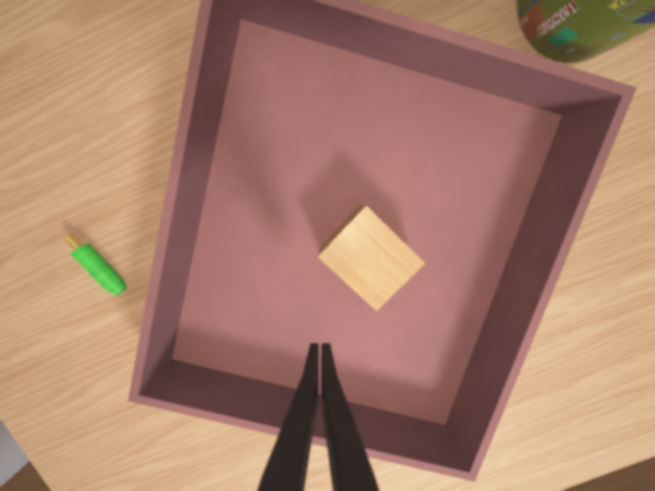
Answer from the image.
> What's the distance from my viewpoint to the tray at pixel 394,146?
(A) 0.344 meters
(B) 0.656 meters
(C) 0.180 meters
C
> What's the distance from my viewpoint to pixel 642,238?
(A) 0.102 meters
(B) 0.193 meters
B
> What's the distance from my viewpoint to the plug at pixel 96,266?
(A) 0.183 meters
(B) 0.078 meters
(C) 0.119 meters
A
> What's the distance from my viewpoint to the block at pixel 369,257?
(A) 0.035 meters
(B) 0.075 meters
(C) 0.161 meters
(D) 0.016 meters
C
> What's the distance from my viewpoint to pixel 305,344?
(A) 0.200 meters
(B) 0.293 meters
A
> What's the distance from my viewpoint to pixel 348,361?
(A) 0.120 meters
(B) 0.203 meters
B
